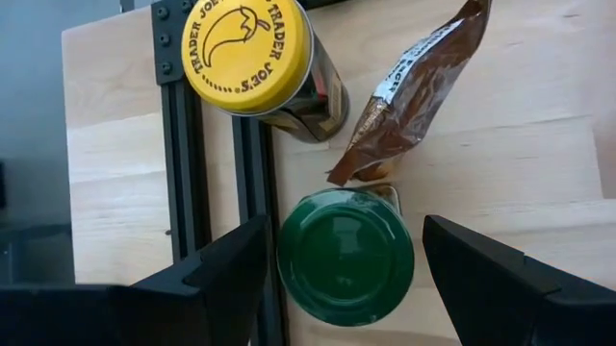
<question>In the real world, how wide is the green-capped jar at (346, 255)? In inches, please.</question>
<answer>1.7 inches</answer>
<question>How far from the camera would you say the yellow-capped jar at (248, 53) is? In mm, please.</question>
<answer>108 millimeters</answer>
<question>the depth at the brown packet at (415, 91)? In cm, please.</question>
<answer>9.9 centimeters</answer>
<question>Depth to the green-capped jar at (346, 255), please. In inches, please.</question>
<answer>3.8 inches</answer>
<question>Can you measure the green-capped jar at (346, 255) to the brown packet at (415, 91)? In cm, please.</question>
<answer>5.6 centimeters</answer>
